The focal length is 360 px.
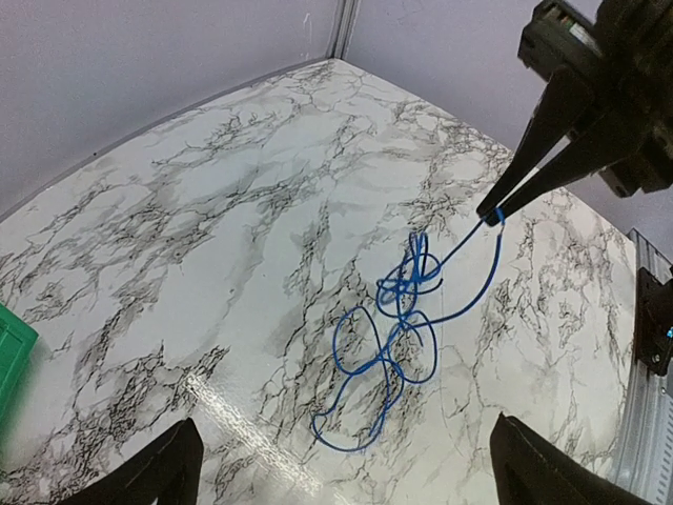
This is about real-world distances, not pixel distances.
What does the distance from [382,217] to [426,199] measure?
75 millimetres

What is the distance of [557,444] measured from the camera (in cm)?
26.6

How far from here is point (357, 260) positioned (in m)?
0.35

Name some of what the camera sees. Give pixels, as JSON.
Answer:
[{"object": "cables", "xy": [399, 325]}]

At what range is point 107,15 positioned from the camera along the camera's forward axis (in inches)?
11.27

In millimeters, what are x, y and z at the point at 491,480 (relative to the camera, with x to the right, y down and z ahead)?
(125, 185, 241)

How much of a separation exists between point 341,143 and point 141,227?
0.28m

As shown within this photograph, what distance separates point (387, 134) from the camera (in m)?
0.51

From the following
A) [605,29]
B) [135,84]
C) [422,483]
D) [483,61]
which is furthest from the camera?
[483,61]

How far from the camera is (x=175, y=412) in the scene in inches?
9.21

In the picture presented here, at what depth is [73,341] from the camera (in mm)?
243

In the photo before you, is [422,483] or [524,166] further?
[422,483]

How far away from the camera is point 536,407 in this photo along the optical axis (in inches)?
11.32

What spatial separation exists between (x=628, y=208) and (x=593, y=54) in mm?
612

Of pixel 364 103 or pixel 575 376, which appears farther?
pixel 364 103

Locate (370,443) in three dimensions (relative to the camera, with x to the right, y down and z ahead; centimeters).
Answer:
(2.1, 14.2, 25.0)

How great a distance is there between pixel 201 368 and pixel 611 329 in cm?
47.3

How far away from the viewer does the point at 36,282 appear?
0.26 m
